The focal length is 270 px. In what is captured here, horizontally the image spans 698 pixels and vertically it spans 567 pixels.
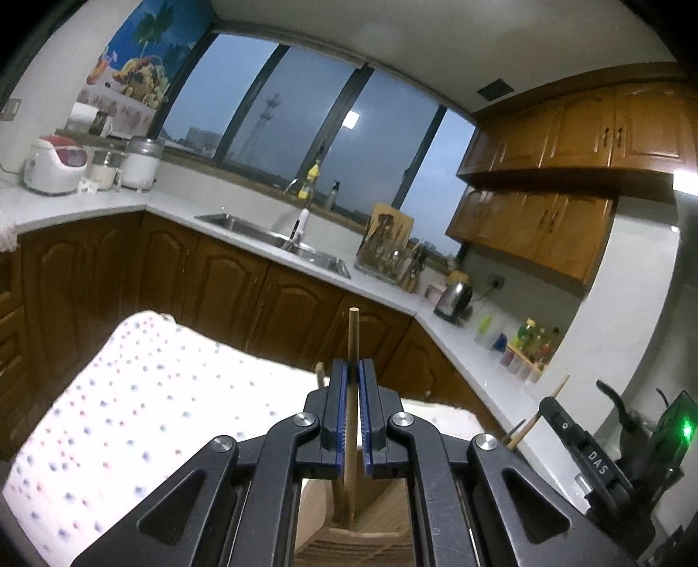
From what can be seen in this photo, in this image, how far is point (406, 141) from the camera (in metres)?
1.592

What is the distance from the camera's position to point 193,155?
1455 millimetres

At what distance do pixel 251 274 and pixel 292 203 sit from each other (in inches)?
25.40

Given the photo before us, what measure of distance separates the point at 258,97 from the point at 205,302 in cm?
134.5

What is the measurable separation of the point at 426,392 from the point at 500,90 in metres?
1.676

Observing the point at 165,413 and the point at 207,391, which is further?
the point at 207,391

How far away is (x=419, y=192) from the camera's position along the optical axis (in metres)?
1.734

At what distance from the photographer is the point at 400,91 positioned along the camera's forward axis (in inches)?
57.79

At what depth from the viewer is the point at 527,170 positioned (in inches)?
39.78

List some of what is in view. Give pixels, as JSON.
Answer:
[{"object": "steel sink", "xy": [261, 233]}, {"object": "wide window", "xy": [305, 127]}, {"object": "white countertop", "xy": [183, 209]}]

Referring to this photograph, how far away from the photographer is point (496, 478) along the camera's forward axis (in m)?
0.049

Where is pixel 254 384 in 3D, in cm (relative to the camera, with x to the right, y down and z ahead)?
(-15.5, 15.0, 41.5)

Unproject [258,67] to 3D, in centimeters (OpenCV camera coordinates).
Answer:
(-62.0, -153.5, 131.1)

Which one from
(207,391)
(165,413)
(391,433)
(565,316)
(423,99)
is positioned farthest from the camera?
(423,99)

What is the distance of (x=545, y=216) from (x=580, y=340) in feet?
1.876

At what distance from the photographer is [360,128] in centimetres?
153.9

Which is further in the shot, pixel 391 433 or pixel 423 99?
pixel 423 99

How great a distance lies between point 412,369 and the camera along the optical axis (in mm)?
1159
